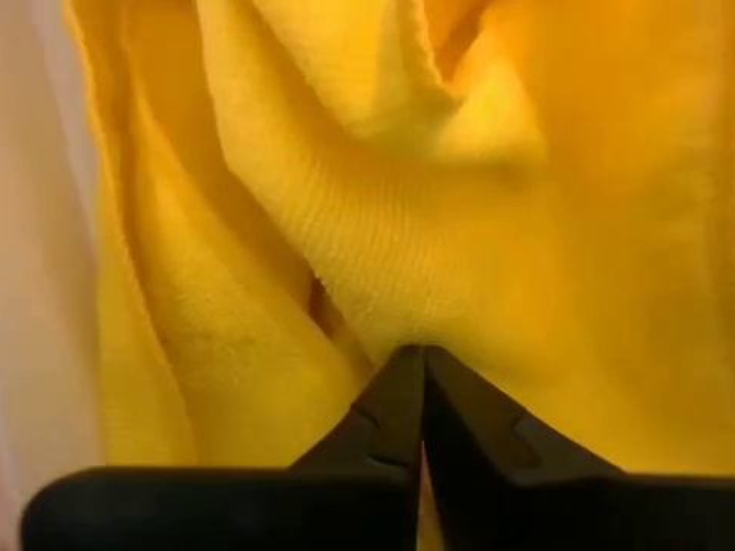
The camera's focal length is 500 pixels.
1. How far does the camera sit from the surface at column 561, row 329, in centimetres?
12.3 cm.
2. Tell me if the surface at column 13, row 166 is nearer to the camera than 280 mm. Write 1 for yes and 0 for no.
1
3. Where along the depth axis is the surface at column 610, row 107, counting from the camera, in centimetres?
11.7 cm.
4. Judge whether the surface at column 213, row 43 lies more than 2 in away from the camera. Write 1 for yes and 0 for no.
1
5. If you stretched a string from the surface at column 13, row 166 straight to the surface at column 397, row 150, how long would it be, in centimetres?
9.9 cm.
